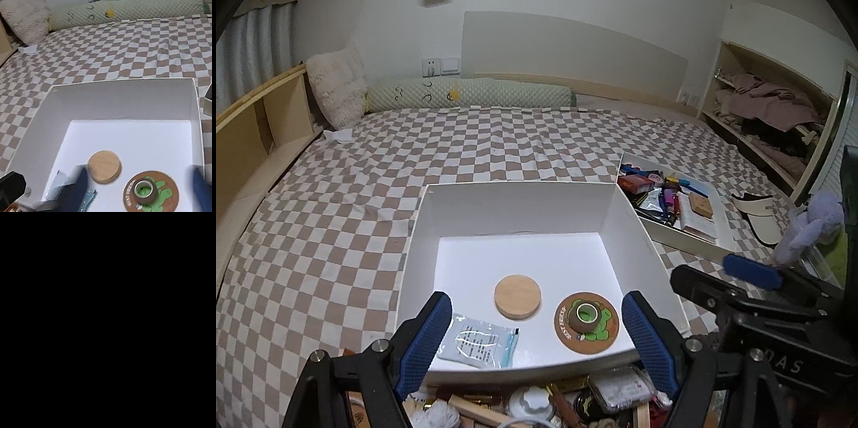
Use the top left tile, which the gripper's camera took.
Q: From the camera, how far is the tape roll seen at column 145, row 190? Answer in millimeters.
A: Roughly 290 millimeters
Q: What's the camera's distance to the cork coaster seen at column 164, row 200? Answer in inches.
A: Roughly 10.7 inches
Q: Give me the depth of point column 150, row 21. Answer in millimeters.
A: Roughly 824 millimeters
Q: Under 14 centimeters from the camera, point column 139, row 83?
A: No
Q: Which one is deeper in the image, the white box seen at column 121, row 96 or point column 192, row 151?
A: The white box seen at column 121, row 96
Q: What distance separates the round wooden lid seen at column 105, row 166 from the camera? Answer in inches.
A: Roughly 13.7 inches
